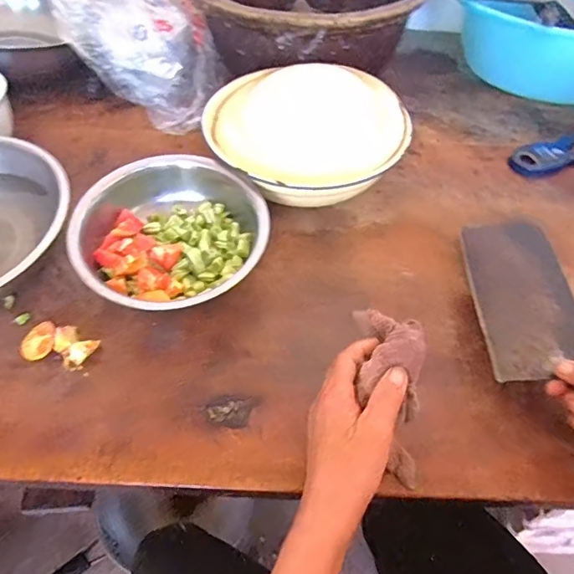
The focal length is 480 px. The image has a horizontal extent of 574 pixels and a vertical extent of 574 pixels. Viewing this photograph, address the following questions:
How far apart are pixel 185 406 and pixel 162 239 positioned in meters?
0.187

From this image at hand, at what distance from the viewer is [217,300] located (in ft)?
1.710

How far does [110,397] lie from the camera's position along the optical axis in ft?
1.513

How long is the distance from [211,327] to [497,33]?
0.624m

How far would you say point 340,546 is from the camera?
315mm

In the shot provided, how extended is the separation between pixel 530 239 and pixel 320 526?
15.40 inches

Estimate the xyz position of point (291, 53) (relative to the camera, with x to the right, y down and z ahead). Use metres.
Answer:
(0.006, -0.321, 0.660)

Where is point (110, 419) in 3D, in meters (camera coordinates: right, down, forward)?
(-0.164, 0.124, 0.449)

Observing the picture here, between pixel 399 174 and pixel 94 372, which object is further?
pixel 399 174

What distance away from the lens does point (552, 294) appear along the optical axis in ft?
1.592

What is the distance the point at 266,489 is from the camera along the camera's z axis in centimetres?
42.0

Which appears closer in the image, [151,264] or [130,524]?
[151,264]

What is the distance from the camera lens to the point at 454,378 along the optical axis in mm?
478

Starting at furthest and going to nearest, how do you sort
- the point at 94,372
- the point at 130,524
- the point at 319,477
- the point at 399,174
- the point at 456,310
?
the point at 130,524 → the point at 399,174 → the point at 456,310 → the point at 94,372 → the point at 319,477

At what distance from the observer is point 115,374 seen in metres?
0.474

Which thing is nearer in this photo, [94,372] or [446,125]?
[94,372]

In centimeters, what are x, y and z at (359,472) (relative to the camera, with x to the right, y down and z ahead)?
(4.9, 12.5, 32.5)

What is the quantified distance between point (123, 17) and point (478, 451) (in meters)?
0.690

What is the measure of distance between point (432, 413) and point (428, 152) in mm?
375

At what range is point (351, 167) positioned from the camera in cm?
60.4

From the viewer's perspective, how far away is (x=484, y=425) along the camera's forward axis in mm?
453

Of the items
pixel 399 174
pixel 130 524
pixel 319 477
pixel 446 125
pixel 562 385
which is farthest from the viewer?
pixel 130 524

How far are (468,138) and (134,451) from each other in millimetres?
608
